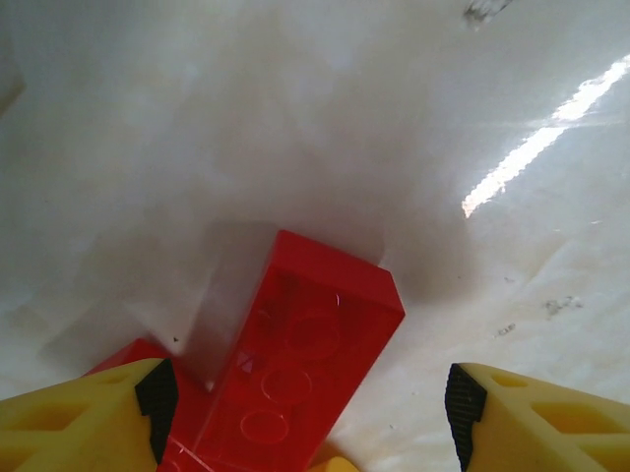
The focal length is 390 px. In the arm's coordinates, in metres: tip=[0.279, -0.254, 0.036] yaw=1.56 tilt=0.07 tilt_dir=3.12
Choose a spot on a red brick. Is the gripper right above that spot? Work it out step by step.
Red brick: at (304, 333)
Where the gripper would land: (311, 380)
Offset right in the picture ≈ -0.002 m
Offset up in the picture ≈ 0.014 m
Picture right, in the arm's axes = (cos(yaw), sin(yaw)) = (cos(1.56), sin(1.56)) = (0.011, 1.000)
Picture up, in the arm's axes = (-sin(yaw), cos(yaw)) = (-1.000, 0.011)
Move = offset right × picture right + offset up × picture up = -0.002 × (0.011, 1.000) + 0.014 × (-1.000, 0.011) = (-0.014, -0.002) m
Goal = tip + move = (0.279, -0.254) + (-0.014, -0.002) = (0.265, -0.256) m
Distance to move = √((-0.014)² + (-0.002)²) = 0.014 m
Lined up (within 0.02 m)? 0.014 < 0.02, so yes
